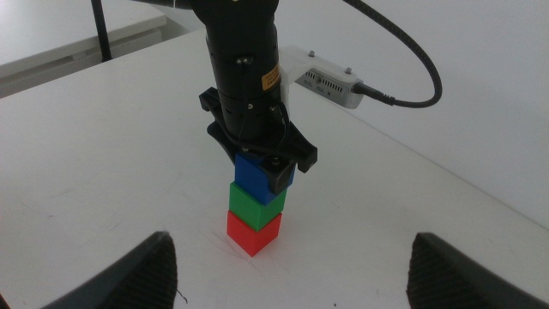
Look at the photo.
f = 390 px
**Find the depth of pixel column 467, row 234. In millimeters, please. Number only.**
592

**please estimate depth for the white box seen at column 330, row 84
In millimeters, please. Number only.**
374

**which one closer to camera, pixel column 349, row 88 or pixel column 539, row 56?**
pixel column 349, row 88

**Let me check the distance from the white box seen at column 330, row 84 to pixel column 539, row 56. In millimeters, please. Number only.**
329

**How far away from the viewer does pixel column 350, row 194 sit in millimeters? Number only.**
620

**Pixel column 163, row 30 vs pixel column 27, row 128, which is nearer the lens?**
pixel column 27, row 128

